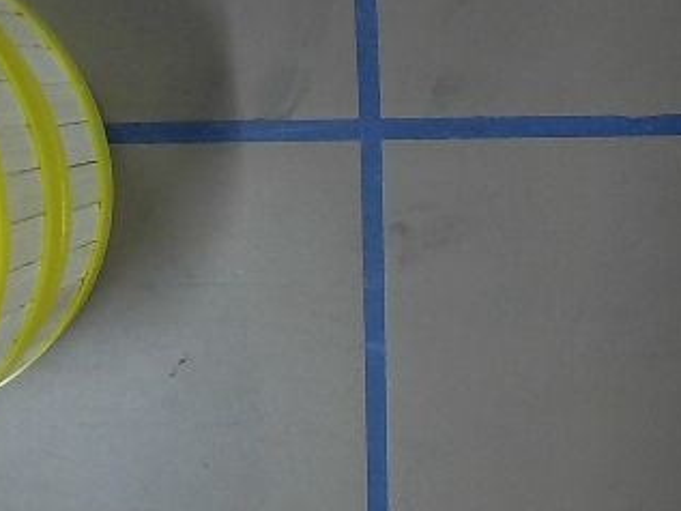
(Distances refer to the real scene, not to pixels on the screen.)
What's the distance between the point at x=336, y=3 and the point at x=495, y=404? Answer in a sentence. The direct distance between the point at x=336, y=3 and the point at x=495, y=404 works out to 0.202 m.
Less than 0.3 m from the camera: is that where the point at x=402, y=303 is? Yes or no? no
So how far away from us is the point at x=110, y=413 in this picture? Answer in a sentence. As far as I can tell, the point at x=110, y=413 is 0.495 m from the camera.
I want to know how far the point at x=385, y=69 is from the camera. Answer in a sentence. In camera coordinates, the point at x=385, y=69 has a depth of 0.450 m.
From this vantage point, how far off is the point at x=495, y=404? Answer in a sentence. Seen from the camera, the point at x=495, y=404 lies at a depth of 0.473 m.
